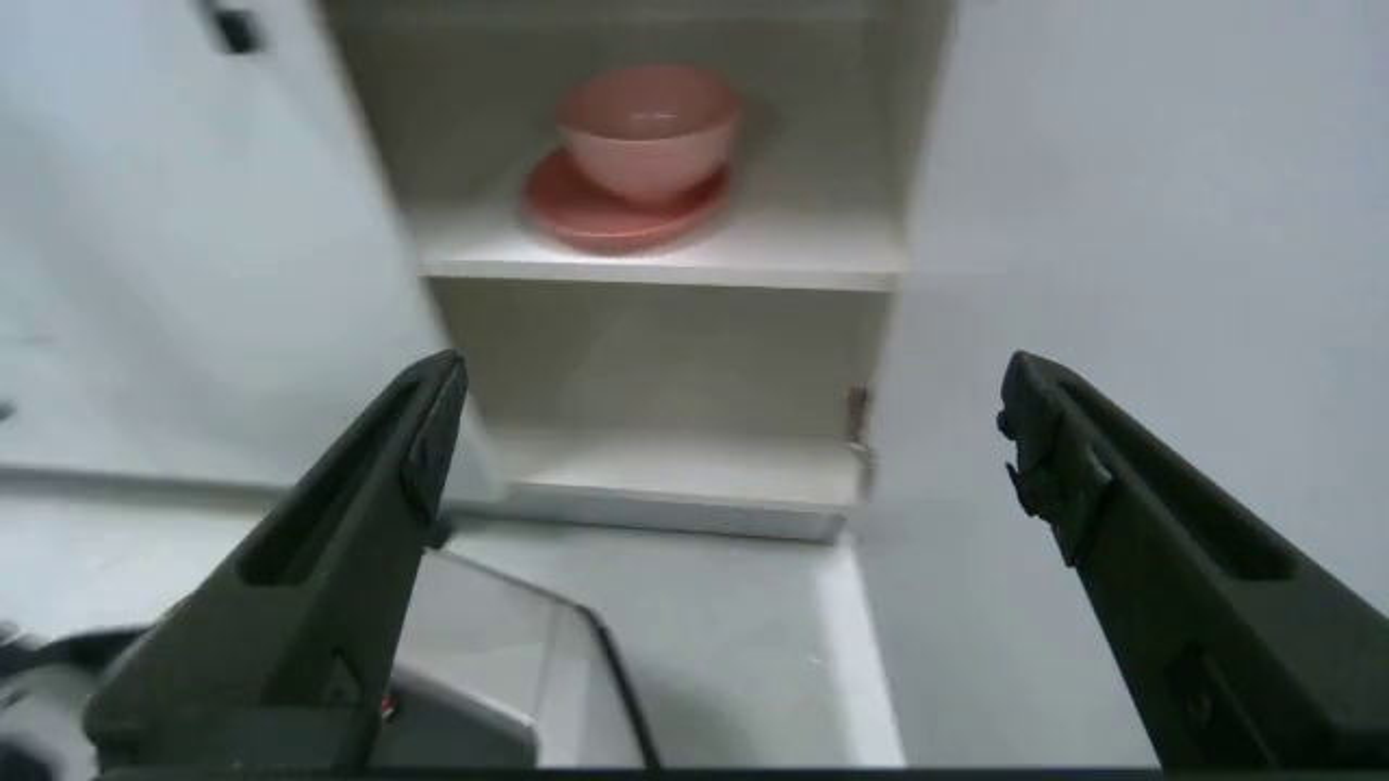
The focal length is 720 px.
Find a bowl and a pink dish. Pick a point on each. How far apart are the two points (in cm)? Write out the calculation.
Bowl: at (647, 118), depth ≈ 59.1 cm
Pink dish: at (604, 226), depth ≈ 53.1 cm
Gap in the image plane ≈ 10.9 cm
Depth gap = 59.1 - 53.1 = 6.0 cm
Straight-line distance = sqrt(gap in the image plane^2 + depth gap^2) = sqrt(10.9^2 + 6.0^2) = 12.4 cm
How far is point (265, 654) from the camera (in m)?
0.07
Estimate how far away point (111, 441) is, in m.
0.76
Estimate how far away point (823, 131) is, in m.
0.62
